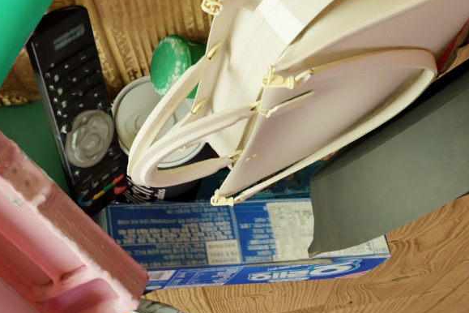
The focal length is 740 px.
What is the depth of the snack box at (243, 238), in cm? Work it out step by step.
Endpoints: (123, 248), (383, 236)
Real size: about 20.0 cm
Apparent size = sqrt((383 - 123)^2 + (248 - 236)^2) = 260 px
Distance = focal length * real size / apparent size = 740 * 20.0 / 260 = 56.9 cm
